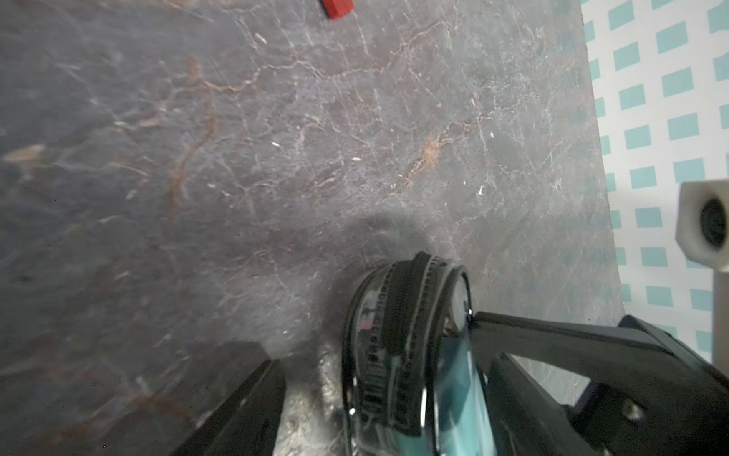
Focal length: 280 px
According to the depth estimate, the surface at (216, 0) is 10 cm from the camera.
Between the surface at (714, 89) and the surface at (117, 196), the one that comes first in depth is the surface at (117, 196).
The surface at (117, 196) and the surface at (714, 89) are 63 cm apart.
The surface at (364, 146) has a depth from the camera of 13 cm.
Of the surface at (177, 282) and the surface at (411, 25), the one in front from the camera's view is the surface at (177, 282).
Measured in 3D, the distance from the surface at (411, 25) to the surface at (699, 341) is 60 cm.
